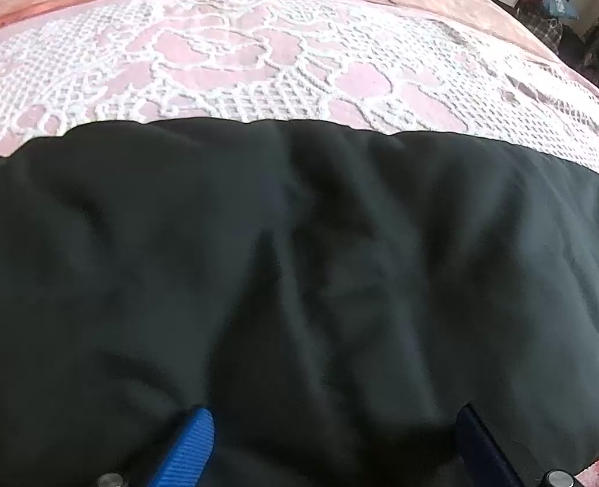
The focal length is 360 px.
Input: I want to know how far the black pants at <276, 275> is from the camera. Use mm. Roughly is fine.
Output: 132 mm or so.
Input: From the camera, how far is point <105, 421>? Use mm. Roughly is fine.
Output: Somewhere near 93 mm.
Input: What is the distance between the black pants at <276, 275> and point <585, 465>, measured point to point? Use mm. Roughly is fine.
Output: Around 171 mm, point to point.
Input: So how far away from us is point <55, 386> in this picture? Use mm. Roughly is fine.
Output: About 95 mm from the camera.
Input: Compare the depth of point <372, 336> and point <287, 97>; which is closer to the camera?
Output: Should be point <372, 336>.
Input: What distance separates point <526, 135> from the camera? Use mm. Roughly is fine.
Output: Somewhere near 272 mm.
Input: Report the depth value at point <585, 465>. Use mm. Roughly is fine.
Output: Roughly 104 mm from the viewpoint.
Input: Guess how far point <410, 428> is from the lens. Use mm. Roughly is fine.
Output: Close to 106 mm.
